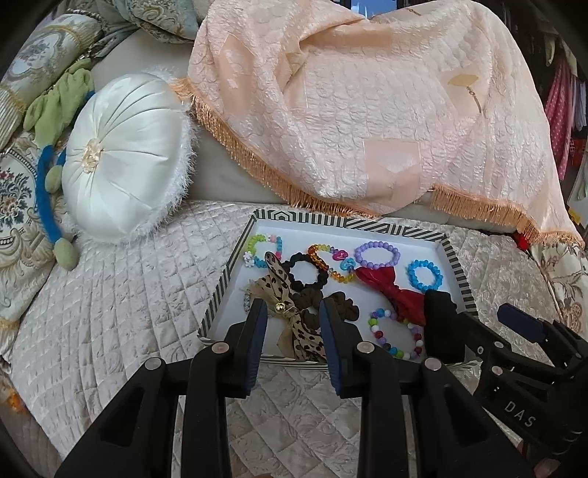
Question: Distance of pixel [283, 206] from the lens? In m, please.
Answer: 0.457

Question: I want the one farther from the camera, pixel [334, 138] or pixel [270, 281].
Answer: pixel [334, 138]

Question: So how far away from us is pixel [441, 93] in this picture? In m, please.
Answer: 0.288

